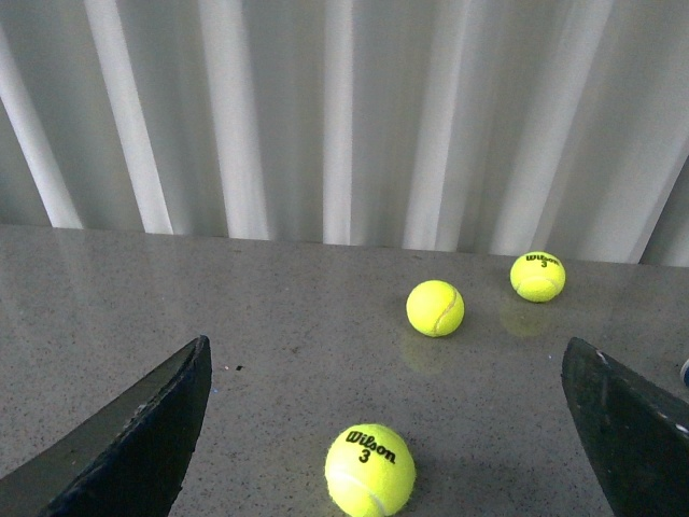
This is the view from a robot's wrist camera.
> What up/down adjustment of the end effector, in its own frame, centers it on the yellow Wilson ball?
down 20.8 centimetres
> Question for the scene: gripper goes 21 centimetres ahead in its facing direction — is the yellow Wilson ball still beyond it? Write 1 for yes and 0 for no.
0
